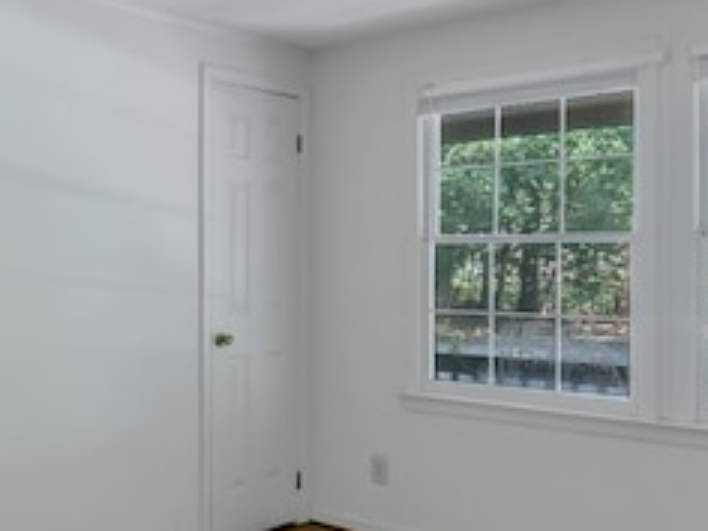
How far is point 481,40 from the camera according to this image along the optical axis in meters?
4.22

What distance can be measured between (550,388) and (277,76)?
196 cm

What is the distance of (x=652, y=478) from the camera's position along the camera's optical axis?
3.83m

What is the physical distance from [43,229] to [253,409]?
5.04ft

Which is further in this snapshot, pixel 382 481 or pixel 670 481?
pixel 382 481

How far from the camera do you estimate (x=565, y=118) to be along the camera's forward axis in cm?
412

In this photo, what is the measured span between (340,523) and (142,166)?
2.13 m

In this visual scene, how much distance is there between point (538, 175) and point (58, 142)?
211 cm

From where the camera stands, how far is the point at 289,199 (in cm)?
463

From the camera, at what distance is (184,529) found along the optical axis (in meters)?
3.95

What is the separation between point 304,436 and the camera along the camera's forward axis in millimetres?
4694

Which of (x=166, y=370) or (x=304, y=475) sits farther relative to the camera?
(x=304, y=475)

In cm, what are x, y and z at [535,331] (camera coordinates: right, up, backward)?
(76, -30, -418)

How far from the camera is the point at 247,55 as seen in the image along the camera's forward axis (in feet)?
14.2

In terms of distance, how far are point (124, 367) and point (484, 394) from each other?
65.4 inches

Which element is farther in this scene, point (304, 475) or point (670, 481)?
point (304, 475)

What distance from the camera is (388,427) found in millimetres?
4477

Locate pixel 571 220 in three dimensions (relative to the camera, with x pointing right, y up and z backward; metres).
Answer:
(0.88, 0.19, -4.10)

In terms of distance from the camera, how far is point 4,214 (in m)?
3.16

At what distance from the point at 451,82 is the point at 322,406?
1738 mm

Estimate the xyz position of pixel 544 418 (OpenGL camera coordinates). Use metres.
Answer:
(0.77, -0.66, -4.07)
